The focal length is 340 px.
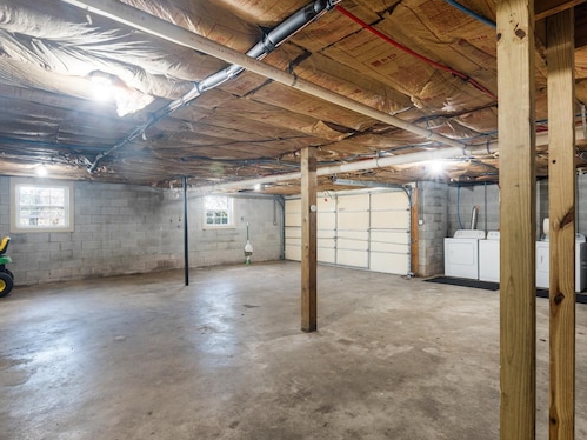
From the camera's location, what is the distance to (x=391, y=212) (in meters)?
7.73

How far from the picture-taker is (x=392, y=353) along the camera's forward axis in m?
3.10

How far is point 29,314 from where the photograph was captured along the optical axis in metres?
4.48

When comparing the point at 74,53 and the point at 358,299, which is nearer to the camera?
the point at 74,53

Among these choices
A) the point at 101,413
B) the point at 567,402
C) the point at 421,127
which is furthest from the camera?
the point at 421,127

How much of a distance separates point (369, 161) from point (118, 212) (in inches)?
230

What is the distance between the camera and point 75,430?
2.06m

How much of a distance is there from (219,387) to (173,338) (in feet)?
4.14

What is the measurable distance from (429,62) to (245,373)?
2.55m

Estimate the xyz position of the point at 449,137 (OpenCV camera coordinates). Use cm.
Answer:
(157, -83, 330)

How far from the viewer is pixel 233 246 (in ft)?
30.4

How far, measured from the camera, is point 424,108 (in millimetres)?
2397

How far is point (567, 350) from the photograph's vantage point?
3.54 ft

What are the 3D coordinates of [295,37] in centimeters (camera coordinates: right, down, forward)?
(1, -82, 149)

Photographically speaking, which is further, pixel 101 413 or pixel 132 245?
pixel 132 245

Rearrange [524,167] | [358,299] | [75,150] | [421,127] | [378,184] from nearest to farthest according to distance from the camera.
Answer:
[524,167] → [421,127] → [75,150] → [358,299] → [378,184]

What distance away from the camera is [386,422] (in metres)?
2.07

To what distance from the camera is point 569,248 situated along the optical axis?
1.05 meters

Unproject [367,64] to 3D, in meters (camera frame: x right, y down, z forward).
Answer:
(0.39, -0.81, 1.72)

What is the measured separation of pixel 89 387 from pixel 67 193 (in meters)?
5.51

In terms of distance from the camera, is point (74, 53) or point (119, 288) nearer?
point (74, 53)

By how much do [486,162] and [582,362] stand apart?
2.70m

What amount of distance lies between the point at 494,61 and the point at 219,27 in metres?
1.39
